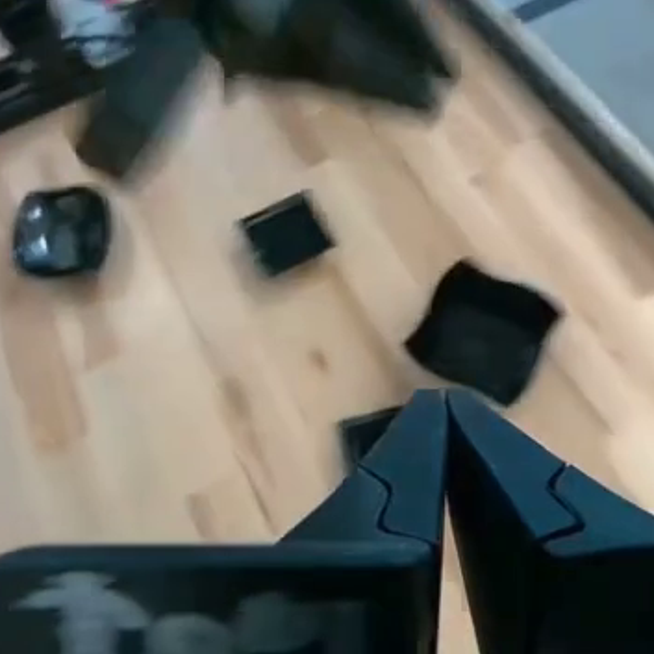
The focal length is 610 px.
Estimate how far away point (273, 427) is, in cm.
43.2
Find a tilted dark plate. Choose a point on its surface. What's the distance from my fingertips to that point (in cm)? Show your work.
Where the fingertips would meet: at (459, 421), depth ≈ 10.9 cm
Tilted dark plate: at (480, 332), depth ≈ 44.1 cm
Forward = object depth - fingertip depth = 44.1 - 10.9 = 33.2 cm
Right of the fingertips ≈ 4.8 cm
Down from the fingertips ≈ -0.8 cm
Total distance = √(forward² + right² + down²) = √(33.2² + 4.8² + (-0.8)²) = 33.6 cm
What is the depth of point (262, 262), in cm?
47.6
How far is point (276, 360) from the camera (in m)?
0.453
